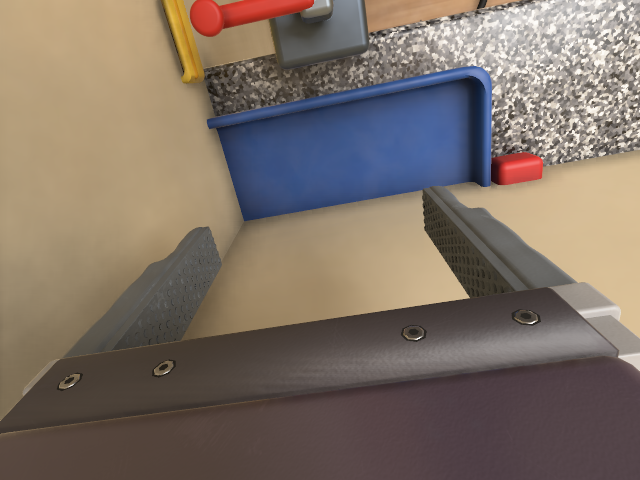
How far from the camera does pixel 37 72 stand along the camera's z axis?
158 mm

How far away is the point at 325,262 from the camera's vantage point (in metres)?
0.299

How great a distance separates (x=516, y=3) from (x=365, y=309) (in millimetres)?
349

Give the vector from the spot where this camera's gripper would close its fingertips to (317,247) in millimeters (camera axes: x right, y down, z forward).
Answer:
(-1, 13, 144)

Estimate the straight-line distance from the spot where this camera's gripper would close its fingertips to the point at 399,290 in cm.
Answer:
8.9

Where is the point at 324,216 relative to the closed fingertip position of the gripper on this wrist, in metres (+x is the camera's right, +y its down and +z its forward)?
(0.007, -0.021, 0.215)

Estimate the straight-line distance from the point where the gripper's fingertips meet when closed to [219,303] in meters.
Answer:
0.127

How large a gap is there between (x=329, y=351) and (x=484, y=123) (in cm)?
36.9

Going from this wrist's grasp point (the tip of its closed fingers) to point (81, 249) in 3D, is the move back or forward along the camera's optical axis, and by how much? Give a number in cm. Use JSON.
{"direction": "back", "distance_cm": 1.9}

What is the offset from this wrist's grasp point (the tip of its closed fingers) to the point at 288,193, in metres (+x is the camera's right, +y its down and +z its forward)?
(-0.036, -0.050, 0.237)

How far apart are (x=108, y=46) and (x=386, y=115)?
0.868ft

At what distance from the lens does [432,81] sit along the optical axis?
346 mm

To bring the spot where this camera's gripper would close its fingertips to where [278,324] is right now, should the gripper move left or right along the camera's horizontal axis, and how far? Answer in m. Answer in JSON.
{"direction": "left", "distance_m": 0.026}

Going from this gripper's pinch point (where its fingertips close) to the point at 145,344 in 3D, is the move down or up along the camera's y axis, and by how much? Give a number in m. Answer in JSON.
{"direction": "down", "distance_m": 0.040}

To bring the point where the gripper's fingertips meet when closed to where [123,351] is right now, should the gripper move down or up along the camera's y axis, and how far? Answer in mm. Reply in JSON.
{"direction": "down", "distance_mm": 31}

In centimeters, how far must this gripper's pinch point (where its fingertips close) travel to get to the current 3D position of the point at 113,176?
12.0

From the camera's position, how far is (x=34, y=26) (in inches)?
6.34

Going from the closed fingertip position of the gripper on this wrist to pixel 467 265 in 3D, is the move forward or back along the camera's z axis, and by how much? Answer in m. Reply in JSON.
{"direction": "back", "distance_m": 0.060}

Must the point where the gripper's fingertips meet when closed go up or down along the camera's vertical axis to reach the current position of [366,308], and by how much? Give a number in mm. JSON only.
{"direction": "down", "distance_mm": 51}

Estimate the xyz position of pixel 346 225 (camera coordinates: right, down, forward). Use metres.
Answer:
(0.027, -0.015, 0.364)
